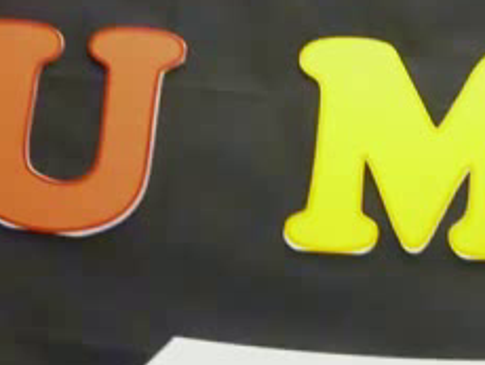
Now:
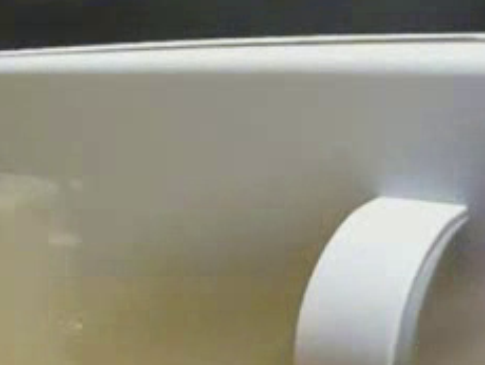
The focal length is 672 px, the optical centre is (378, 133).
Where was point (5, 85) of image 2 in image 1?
out of view
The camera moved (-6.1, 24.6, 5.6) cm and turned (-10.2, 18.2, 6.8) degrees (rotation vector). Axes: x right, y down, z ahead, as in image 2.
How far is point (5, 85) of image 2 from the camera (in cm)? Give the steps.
Match in image 1: out of view, so can't triangulate
Depth ≈ 18.9 cm
